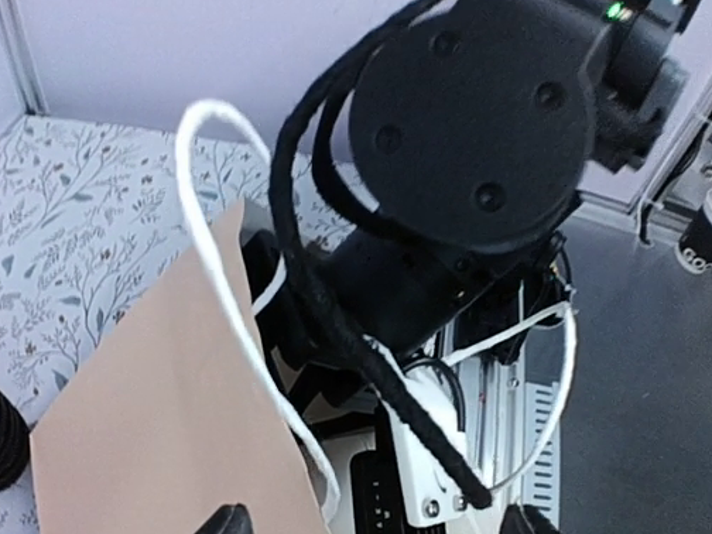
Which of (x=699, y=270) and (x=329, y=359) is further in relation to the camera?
(x=699, y=270)

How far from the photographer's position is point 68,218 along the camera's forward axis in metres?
0.527

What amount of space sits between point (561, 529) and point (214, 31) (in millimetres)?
701

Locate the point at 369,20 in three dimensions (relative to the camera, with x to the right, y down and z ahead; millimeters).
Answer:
(14, -301, 537)

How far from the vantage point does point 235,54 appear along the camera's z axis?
0.597 m

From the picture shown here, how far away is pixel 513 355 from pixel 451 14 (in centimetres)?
42.2

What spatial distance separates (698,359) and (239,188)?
626 millimetres

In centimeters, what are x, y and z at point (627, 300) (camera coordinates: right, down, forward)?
(34.6, 4.0, 54.5)

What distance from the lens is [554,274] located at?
54.1 cm

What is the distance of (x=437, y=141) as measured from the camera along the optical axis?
104mm

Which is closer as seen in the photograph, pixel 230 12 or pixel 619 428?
pixel 619 428

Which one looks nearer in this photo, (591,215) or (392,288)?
(392,288)

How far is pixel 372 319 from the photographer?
0.607 ft

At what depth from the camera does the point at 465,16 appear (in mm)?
101

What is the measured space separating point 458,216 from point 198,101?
659mm

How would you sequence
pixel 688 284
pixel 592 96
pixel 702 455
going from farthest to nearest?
pixel 688 284
pixel 702 455
pixel 592 96

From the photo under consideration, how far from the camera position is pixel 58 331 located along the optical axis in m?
0.433

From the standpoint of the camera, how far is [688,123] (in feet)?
1.690

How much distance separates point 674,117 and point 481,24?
601 millimetres

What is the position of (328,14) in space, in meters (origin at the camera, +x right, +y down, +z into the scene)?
(-0.036, -0.311, 0.539)

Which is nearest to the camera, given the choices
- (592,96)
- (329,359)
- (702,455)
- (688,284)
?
(592,96)

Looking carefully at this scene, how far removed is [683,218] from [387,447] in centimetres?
74.1

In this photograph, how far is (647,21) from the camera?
0.479ft
